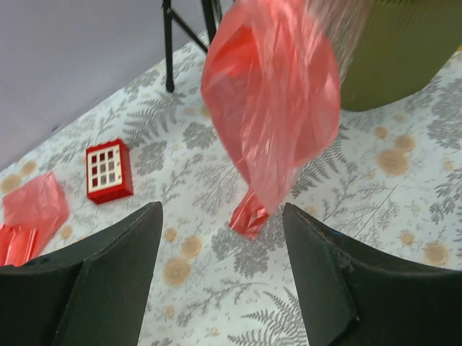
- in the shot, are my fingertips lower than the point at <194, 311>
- No.
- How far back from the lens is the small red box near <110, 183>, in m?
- Looks like 0.443 m.
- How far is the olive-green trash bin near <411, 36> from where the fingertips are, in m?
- roughly 0.356 m
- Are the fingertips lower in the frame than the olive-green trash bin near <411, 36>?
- Yes.
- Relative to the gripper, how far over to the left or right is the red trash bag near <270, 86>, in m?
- Approximately 0.026 m right.
